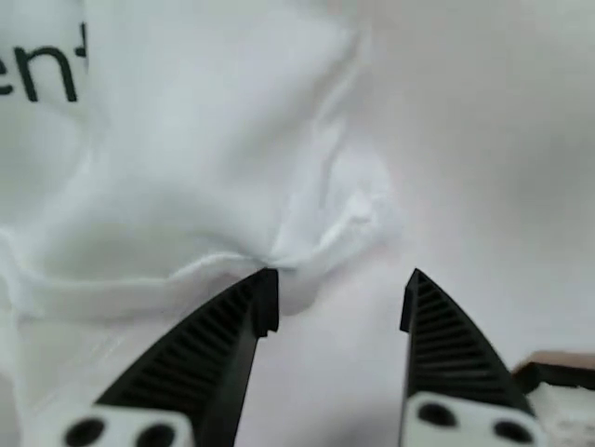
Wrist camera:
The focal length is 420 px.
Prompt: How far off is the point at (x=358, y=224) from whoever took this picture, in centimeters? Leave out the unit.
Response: 15.2

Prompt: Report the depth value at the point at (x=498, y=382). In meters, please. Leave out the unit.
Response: 0.084

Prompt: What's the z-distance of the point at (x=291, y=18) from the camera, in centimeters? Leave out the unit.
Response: 12.8

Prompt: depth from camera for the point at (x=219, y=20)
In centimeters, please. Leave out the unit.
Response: 13.0

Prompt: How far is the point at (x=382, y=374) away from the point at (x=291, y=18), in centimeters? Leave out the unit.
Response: 14.1

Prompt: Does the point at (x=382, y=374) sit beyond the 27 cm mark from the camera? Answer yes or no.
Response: No

